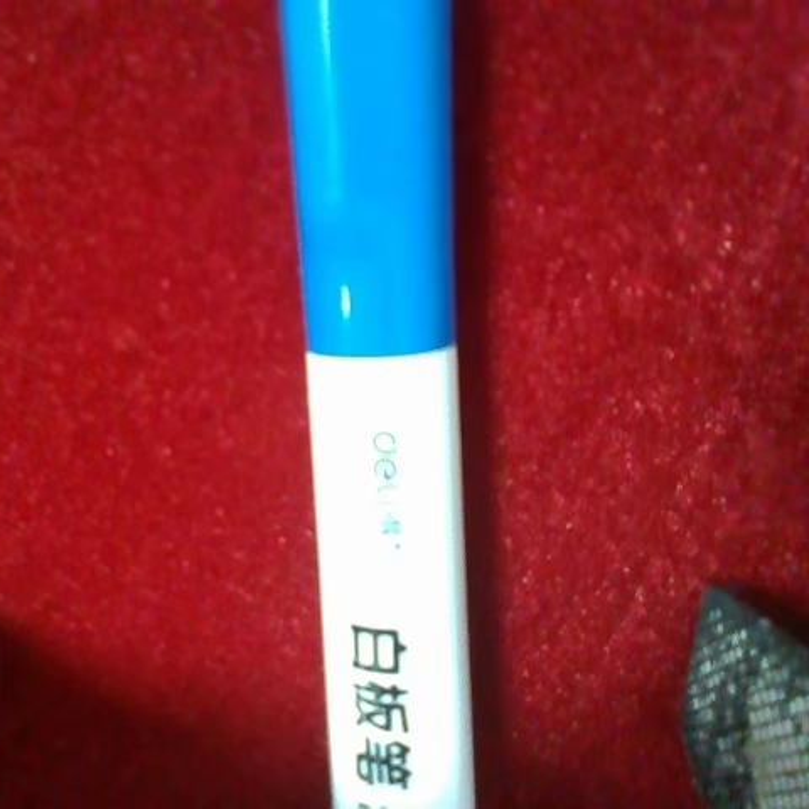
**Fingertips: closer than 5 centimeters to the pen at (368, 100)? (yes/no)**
no

